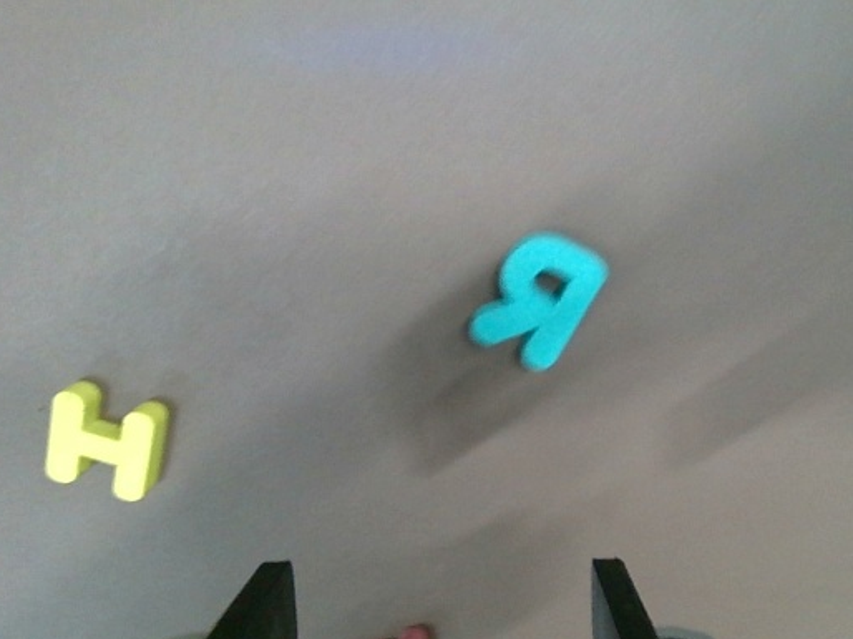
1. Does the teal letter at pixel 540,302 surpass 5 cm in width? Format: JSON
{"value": false}
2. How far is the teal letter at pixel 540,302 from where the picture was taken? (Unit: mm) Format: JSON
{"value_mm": 173}
